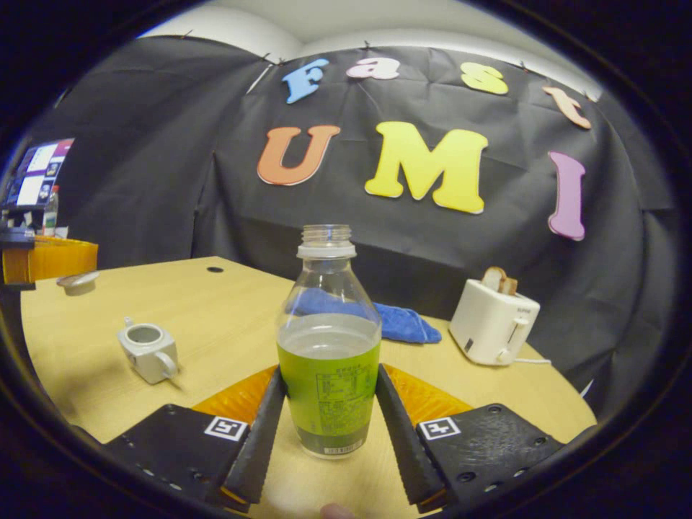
The z-distance from the camera to pixel (413, 227) is 63.5cm.
From the look of it, pixel (298, 288) is 11.7cm from the camera.
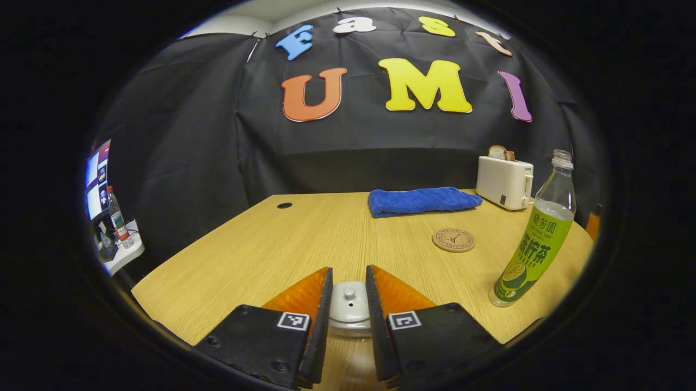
The z-distance from the camera to the small white ceramic teapot located at (348, 304) is 9.8cm.
From the look of it, pixel (444, 132) is 51.4cm from the camera.
